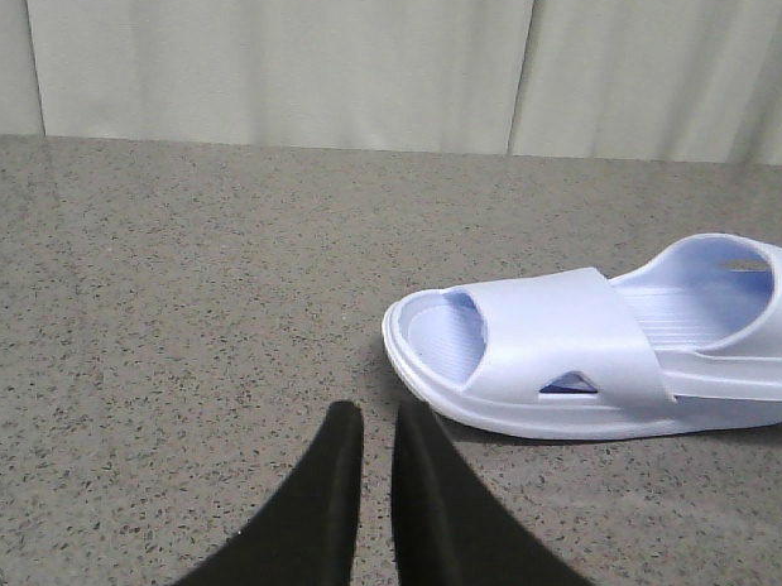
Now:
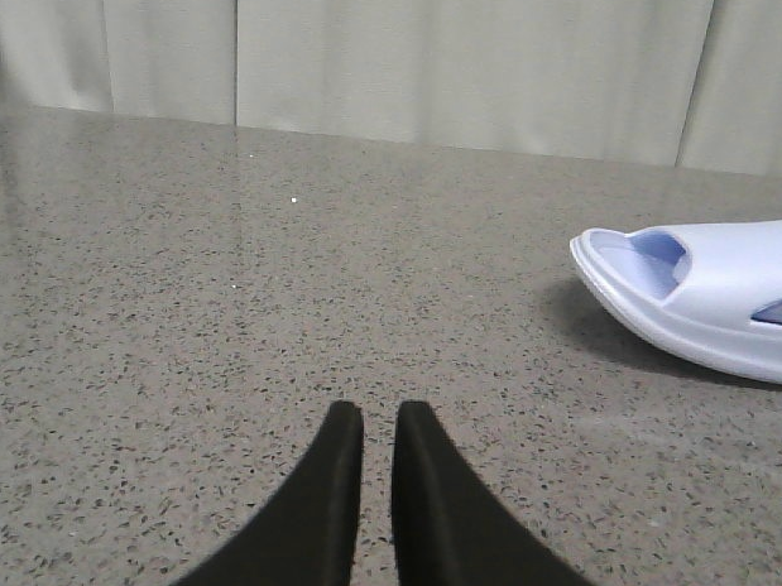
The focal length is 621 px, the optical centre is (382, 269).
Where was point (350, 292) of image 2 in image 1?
[168, 382]
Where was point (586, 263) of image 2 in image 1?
[394, 349]
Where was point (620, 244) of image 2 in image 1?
[434, 302]
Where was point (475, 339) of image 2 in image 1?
[296, 427]
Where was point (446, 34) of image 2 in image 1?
[270, 32]
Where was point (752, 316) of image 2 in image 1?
[540, 390]
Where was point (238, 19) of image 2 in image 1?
[28, 20]
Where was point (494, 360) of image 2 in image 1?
hidden
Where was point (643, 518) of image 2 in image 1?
out of view
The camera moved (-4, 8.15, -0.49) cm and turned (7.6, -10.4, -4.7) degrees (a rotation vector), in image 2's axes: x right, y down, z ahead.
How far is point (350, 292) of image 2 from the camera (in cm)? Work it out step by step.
Match in image 1: (168, 382)
Lens distortion: small
Without the rotation = (168, 382) rotated by (-7.6, 10.4, 4.7) degrees = (272, 449)
Disparity in y = 449 - 292 = 157 px
Pixels from centre = 449 - 269 = 180 px
Depth = (focal length * move down - pixels from centre * move ahead) / disparity = (621 * 8.15 - 180 * (-0.49)) / 157 = (5061.15 - (-88.2)) / 157 = 5149.35 / 157 = 32.8 cm
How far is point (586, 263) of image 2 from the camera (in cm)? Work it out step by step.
Match in image 1: (394, 349)
Lens distortion: small
Without the rotation = (394, 349) rotated by (-7.6, 10.4, 4.7) degrees = (500, 443)
Disparity in y = 443 - 263 = 180 px
Pixels from centre = 443 - 269 = 174 px
Depth = (focal length * move down - pixels from centre * move ahead) / disparity = (621 * 8.15 - 174 * (-0.49)) / 180 = (5061.15 - (-85.26)) / 180 = 5146.41 / 180 = 28.6 cm
